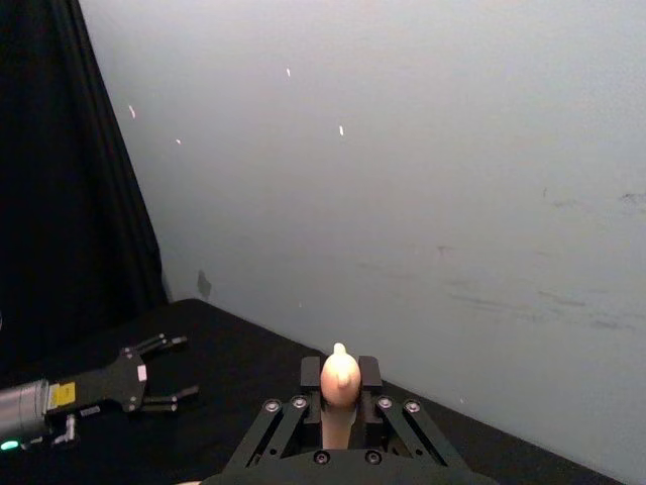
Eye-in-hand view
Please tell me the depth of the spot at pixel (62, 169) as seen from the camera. 91.1 cm.
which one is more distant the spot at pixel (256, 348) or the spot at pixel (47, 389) The spot at pixel (256, 348).
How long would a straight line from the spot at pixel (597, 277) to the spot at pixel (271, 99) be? 45.0 cm.
